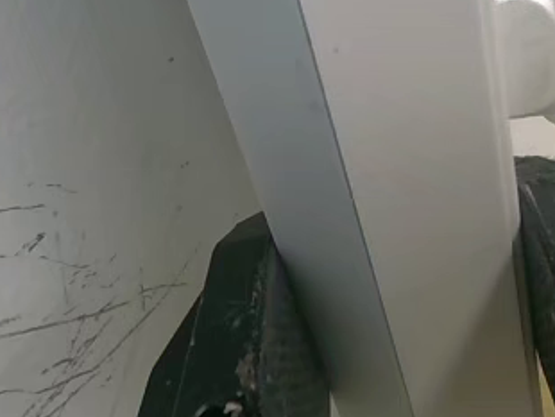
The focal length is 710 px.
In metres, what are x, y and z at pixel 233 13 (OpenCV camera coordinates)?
(-0.004, -0.019, 0.068)

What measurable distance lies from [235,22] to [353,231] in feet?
0.080

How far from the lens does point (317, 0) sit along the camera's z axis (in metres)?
0.064

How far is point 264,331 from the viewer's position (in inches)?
2.79

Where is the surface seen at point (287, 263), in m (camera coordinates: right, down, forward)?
(0.001, 0.006, 0.082)

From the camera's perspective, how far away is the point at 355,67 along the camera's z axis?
6.6 cm

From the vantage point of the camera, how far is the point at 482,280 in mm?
76

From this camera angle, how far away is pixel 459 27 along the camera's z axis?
0.215 feet

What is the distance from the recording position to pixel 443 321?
0.079 metres

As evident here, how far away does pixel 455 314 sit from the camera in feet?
0.257

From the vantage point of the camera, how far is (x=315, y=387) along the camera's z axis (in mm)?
85

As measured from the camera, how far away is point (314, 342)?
3.45 inches

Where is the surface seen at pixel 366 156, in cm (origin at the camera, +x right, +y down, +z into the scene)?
(0.9, -0.5, 7.0)

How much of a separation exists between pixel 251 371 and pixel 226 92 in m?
0.028

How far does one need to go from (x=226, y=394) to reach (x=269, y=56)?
3.2cm
